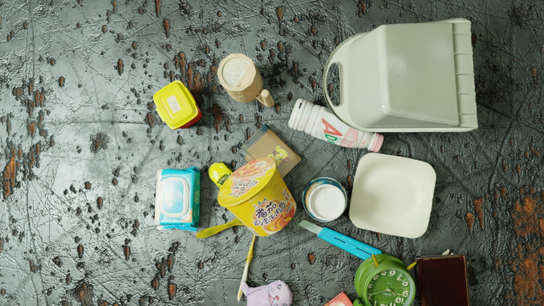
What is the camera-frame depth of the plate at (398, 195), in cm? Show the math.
Edge pixels: (351, 190), (432, 204)
True span parallel to the image plane ≈ 17.2 cm
Apparent span = √((432 - 351)² + (204 - 190)²) = 82 px
Focal length ≈ 390 px
Depth = focal length · true span / apparent span = 390 · 17.2 / 82 = 81.8 cm
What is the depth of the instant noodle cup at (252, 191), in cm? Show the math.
Edge pixels: (239, 167), (272, 234)
True span parallel to the image plane ≈ 14.9 cm
Apparent span = √((272 - 239)² + (234 - 167)²) = 75 px
Depth = focal length · true span / apparent span = 390 · 14.9 / 75 = 77.5 cm
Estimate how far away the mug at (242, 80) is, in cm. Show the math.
Edge pixels: (234, 53), (268, 107)
True span parallel to the image plane ≈ 13.6 cm
Apparent span = √((268 - 234)² + (107 - 53)²) = 64 px
Depth = focal length · true span / apparent span = 390 · 13.6 / 64 = 82.9 cm
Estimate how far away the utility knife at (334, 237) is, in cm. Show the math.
Edge pixels: (299, 222), (375, 254)
True span parallel to the image plane ≈ 17.5 cm
Apparent span = √((375 - 299)² + (254 - 222)²) = 82 px
Depth = focal length · true span / apparent span = 390 · 17.5 / 82 = 83.2 cm
